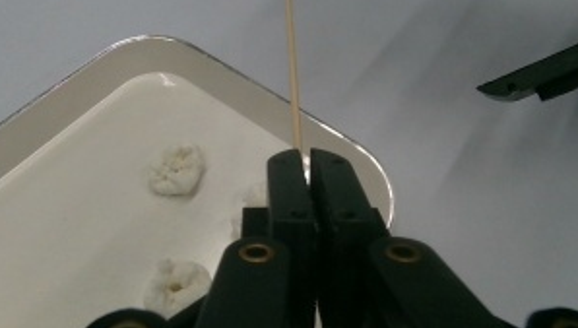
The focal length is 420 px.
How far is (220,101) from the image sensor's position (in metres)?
0.20

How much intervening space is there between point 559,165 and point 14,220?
0.795 ft

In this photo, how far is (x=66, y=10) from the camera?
0.23 metres

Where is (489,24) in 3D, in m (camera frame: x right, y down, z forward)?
(0.119, -0.083, 0.258)

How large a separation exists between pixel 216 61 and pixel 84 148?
0.07 meters

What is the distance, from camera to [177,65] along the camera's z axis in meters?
0.20

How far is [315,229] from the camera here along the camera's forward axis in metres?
0.08

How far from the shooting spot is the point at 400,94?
0.725 ft

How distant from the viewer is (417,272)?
0.215ft

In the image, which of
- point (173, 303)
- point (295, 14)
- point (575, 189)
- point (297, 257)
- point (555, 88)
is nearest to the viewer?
point (297, 257)

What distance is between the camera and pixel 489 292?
0.17 m

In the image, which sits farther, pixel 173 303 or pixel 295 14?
pixel 295 14

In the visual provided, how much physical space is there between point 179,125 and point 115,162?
0.03 metres

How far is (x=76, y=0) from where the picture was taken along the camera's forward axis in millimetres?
236

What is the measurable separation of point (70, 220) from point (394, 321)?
14.5 centimetres

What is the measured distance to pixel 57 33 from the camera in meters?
0.22

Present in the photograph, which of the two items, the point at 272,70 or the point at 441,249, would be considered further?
the point at 272,70

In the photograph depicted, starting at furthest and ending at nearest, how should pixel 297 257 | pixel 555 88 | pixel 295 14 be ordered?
pixel 295 14 → pixel 555 88 → pixel 297 257

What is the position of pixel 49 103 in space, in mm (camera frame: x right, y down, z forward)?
(-105, -26, 177)

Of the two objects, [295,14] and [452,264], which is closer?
[452,264]

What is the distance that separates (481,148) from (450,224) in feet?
0.15

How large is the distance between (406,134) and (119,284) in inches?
5.67

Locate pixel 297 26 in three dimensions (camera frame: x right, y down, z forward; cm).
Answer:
(0.5, -7.9, 24.2)
